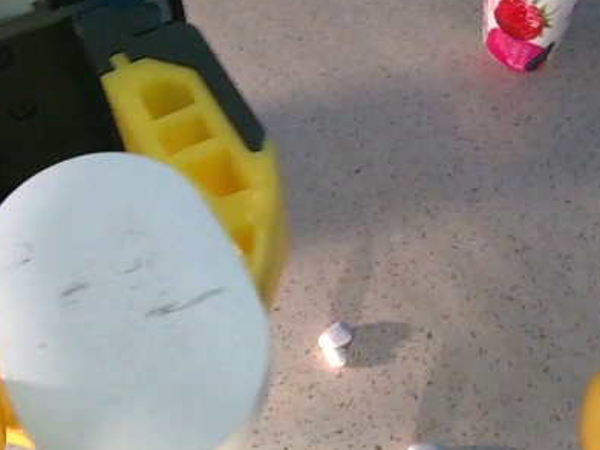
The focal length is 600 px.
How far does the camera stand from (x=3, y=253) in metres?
0.099

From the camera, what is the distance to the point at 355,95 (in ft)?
1.622

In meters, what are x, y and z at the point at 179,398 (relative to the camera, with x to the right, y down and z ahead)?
(-0.018, 0.025, 0.089)

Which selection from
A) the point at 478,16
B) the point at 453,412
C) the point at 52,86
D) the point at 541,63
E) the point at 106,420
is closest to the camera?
the point at 106,420

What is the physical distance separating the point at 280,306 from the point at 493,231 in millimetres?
153

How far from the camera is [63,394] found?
0.087 metres

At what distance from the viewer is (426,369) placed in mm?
366

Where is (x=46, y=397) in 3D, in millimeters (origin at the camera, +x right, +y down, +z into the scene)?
(-36, 25, 86)

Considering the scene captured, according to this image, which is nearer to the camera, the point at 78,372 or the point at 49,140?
the point at 78,372

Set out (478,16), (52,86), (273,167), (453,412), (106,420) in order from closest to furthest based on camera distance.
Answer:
(106,420) → (273,167) → (52,86) → (453,412) → (478,16)

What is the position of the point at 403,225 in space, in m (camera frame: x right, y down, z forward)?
(0.072, 0.000, 0.422)

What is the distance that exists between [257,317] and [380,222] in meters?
0.336

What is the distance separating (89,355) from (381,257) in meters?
0.331

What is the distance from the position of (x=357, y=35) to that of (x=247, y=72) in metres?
0.107

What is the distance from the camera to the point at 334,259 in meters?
0.411

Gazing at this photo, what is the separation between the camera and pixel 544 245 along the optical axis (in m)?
0.405

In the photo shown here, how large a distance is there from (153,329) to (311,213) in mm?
344

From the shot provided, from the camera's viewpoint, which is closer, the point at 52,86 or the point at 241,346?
the point at 241,346

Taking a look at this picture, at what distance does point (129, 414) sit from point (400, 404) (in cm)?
29.1

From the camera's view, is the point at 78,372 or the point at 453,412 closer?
the point at 78,372

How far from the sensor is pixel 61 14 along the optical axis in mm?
139

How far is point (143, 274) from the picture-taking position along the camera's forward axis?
96 mm

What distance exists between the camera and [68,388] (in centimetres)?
8.7
